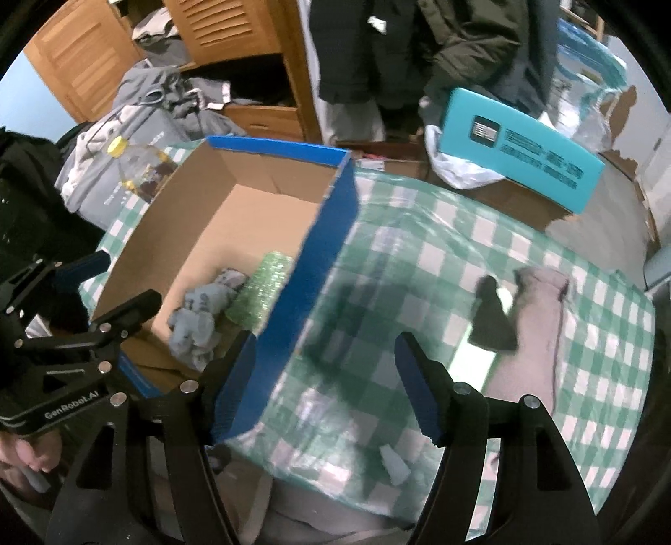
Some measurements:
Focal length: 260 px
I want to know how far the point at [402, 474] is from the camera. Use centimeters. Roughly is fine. Approximately 20 centimeters.
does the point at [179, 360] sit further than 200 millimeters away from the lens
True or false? True.
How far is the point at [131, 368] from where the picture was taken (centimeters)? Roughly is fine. Approximately 20 centimeters.
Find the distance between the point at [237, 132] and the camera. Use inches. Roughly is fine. Approximately 33 inches.
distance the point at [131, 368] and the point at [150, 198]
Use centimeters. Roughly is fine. Approximately 25 centimeters.
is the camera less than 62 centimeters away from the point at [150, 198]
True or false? True.
